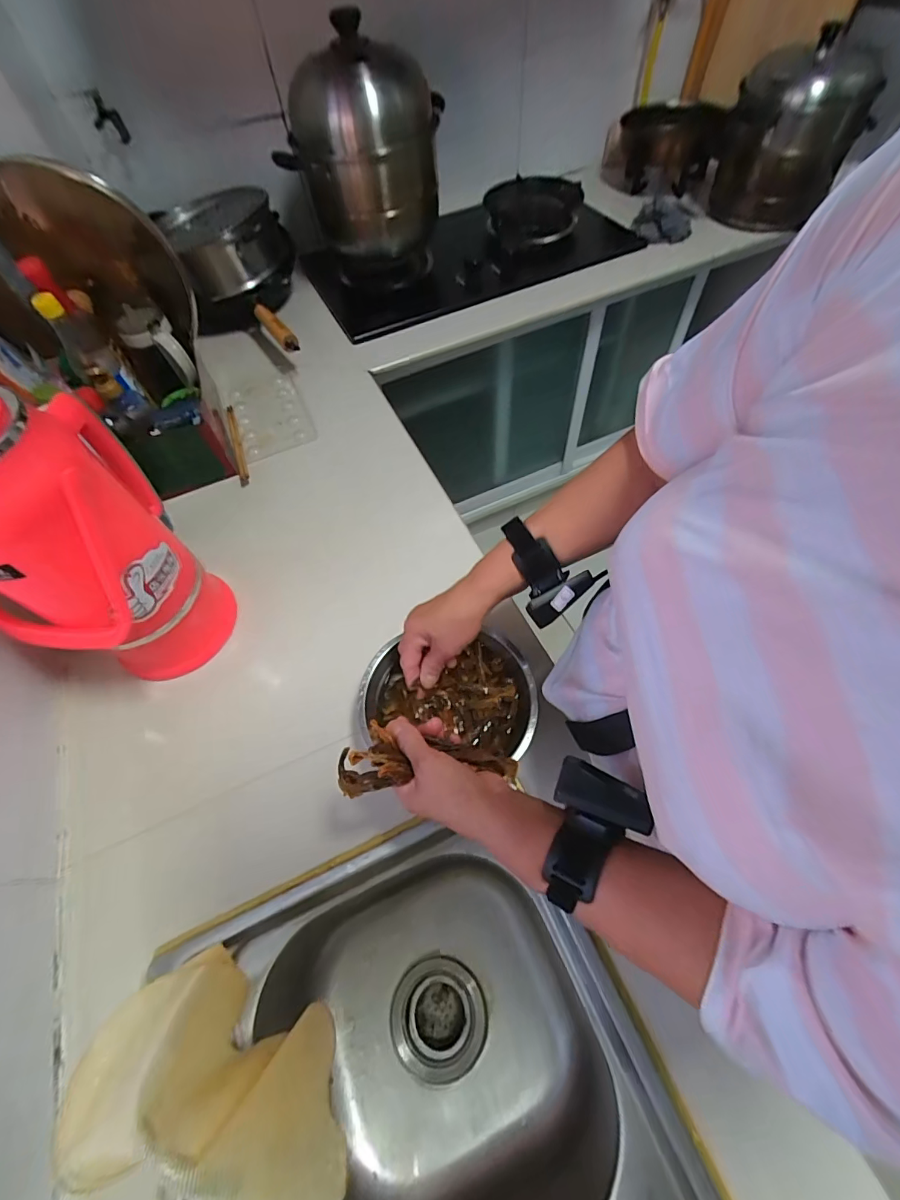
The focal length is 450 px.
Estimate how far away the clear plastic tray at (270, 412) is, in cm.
82.8
